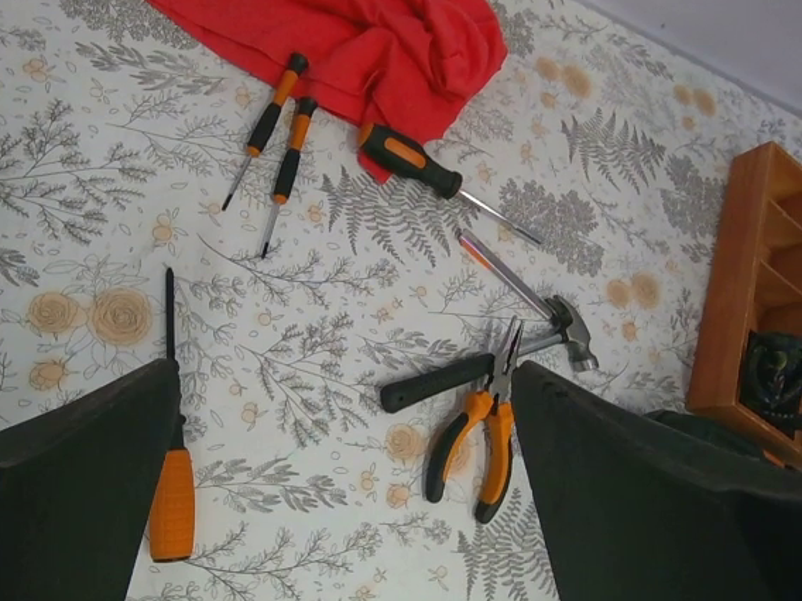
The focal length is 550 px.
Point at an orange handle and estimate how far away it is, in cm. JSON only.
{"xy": [172, 518], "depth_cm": 32.3}
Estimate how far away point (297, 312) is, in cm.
40.8
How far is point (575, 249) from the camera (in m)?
0.53
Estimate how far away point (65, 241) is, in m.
0.36
